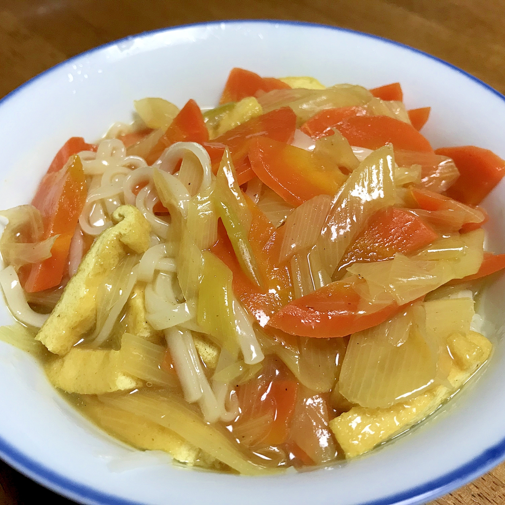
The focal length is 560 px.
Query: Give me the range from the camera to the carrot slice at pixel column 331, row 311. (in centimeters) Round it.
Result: 16 centimeters.
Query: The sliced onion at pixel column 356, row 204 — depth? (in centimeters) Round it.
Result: 17 centimeters.
